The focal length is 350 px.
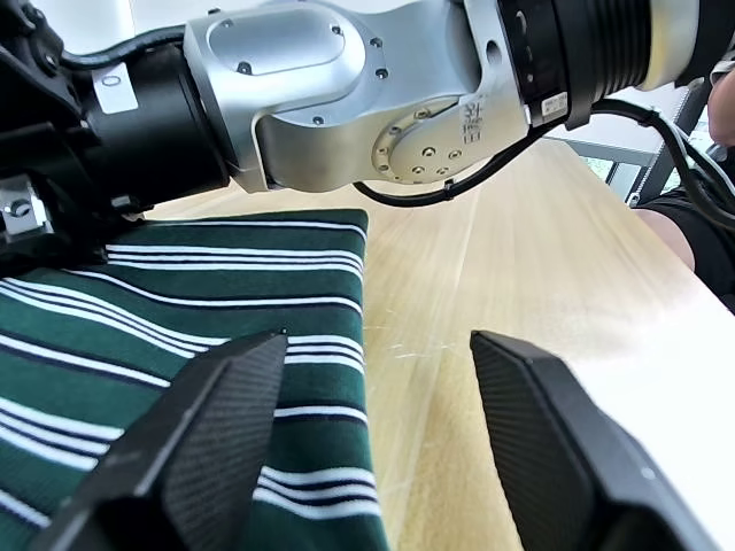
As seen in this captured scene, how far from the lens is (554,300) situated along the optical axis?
21.6 cm

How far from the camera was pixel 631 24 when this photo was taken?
12.5 cm

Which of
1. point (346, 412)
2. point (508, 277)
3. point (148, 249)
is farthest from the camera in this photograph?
point (508, 277)

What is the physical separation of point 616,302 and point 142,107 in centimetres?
27.1

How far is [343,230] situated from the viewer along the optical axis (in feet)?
0.637

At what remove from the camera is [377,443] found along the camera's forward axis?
0.417 ft

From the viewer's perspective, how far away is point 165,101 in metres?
0.134

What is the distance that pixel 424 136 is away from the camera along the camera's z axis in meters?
0.142

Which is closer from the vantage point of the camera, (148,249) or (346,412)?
(346,412)

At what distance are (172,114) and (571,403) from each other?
16.1cm

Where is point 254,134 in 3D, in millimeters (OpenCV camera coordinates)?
(-46, -63, 136)

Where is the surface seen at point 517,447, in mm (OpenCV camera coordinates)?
(30, 31, 72)

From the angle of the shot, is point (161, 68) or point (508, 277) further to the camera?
point (508, 277)

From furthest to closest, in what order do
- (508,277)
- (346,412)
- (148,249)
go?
(508,277)
(148,249)
(346,412)

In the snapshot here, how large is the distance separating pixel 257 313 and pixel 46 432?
0.249 feet

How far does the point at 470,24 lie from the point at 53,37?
0.153 m

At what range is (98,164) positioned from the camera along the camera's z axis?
0.139 metres

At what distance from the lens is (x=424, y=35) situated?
0.132 metres

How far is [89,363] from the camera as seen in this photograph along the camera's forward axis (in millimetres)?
126

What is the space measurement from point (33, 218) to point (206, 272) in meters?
0.064

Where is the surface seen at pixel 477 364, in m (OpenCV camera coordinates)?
(0.029, 0.019, 0.094)

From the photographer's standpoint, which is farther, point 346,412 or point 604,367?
point 604,367
